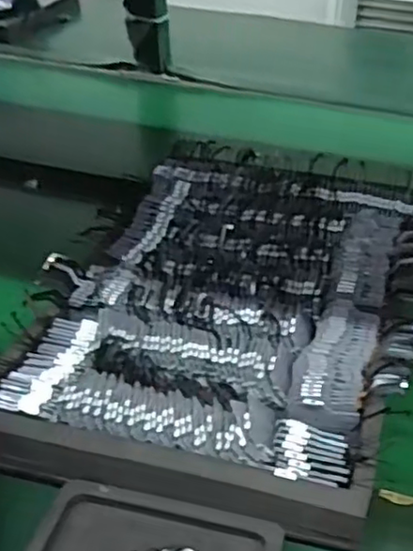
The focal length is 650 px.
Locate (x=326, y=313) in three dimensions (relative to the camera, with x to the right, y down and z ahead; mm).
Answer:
(100, 32, 538)

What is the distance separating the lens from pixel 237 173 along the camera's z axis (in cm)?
72.1

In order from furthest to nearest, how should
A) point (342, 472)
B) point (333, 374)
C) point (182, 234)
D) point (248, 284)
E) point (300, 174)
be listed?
point (300, 174) > point (182, 234) > point (248, 284) > point (333, 374) > point (342, 472)

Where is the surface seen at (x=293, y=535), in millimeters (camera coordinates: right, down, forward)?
(56, 169, 397)

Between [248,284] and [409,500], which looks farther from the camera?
[248,284]

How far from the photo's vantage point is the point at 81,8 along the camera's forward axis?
1.49m

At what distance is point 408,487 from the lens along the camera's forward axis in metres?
0.43

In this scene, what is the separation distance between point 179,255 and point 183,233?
0.04 metres

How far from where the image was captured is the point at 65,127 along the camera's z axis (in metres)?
1.18

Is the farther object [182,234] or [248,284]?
[182,234]

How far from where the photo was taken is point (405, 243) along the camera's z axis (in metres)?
0.61

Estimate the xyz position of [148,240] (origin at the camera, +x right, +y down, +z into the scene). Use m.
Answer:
(-0.053, -0.029, 0.638)

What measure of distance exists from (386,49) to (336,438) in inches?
62.23

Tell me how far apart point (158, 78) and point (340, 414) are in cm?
80.1

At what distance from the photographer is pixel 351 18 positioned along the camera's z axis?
2.75 meters

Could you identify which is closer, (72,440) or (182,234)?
(72,440)

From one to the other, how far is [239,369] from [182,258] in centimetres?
15.5

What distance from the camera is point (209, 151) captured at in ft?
2.54

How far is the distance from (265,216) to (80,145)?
23.64 inches

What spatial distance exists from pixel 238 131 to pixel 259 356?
78.9cm

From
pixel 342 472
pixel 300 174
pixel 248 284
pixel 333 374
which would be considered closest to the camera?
pixel 342 472

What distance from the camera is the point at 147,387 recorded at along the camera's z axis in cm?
47.3

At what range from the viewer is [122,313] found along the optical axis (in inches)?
21.23
